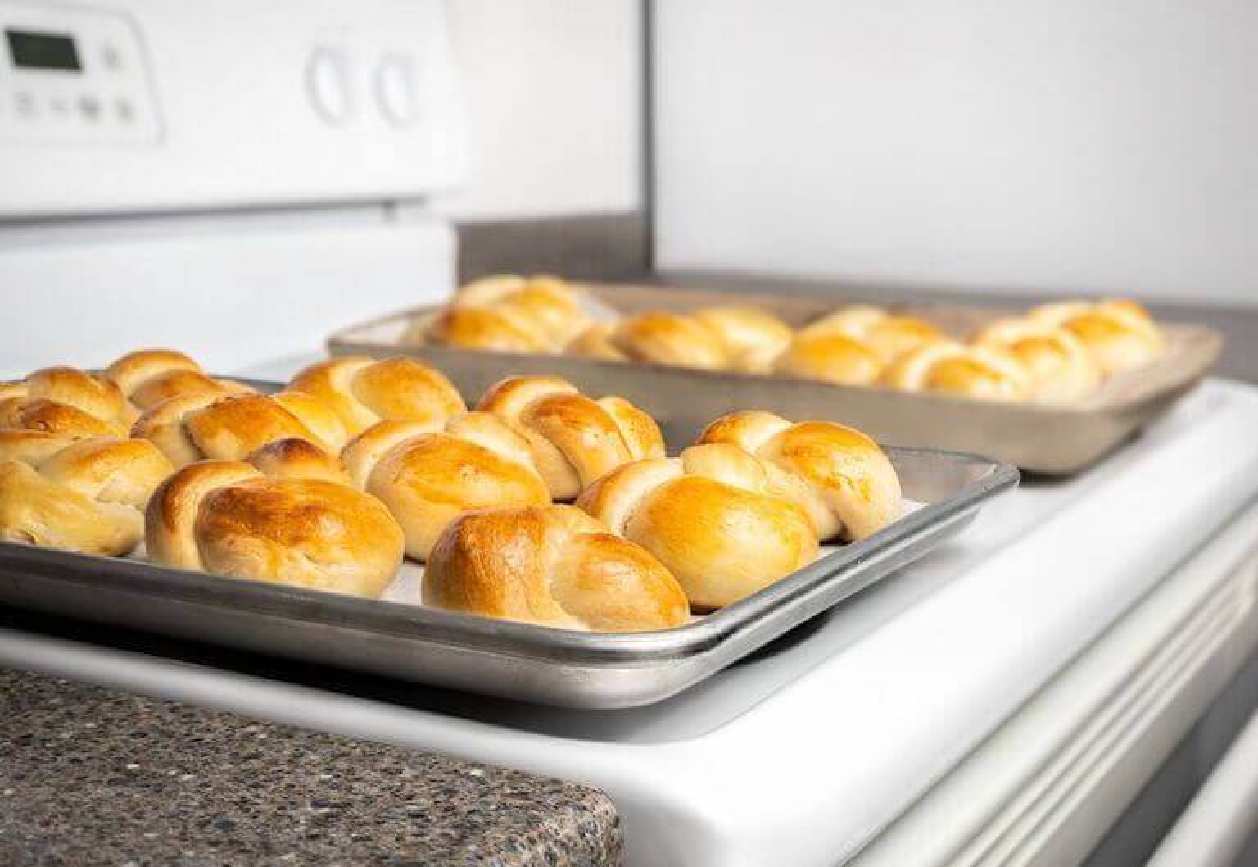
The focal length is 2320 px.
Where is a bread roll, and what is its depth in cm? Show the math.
Location: (551, 572)
Edges: (433, 553), (685, 595)
Size in pixels = sqrt((685 - 433)**2 + (595 - 553)**2) = 255 px
Physical size ~ 8.9 cm
Distance from the camera = focal length * physical size / size in pixels = 2320 * 8.9 / 255 = 81.0 cm
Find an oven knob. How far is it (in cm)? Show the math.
Location: (330, 86)
Edges: (321, 48), (338, 125)
Size in pixels = sqrt((338 - 321)**2 + (125 - 48)**2) = 79 px
Physical size ~ 4.7 cm
Distance from the camera = focal length * physical size / size in pixels = 2320 * 4.7 / 79 = 138.0 cm
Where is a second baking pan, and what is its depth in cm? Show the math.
Location: (839, 402)
Edges: (328, 343), (1167, 408)
Size in pixels = sqrt((1167 - 328)**2 + (408 - 343)**2) = 842 px
Physical size ~ 40.6 cm
Distance from the camera = focal length * physical size / size in pixels = 2320 * 40.6 / 842 = 111.9 cm
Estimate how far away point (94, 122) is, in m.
1.24
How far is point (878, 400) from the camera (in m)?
1.10
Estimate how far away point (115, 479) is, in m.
0.87
